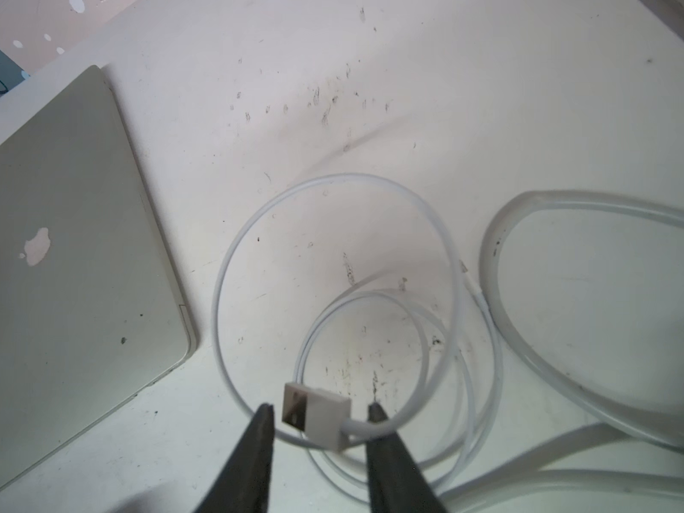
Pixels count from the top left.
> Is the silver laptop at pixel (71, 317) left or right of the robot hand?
left
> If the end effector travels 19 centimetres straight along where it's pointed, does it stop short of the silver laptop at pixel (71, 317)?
No
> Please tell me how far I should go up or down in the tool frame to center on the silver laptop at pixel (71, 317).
Down: 5.2 centimetres
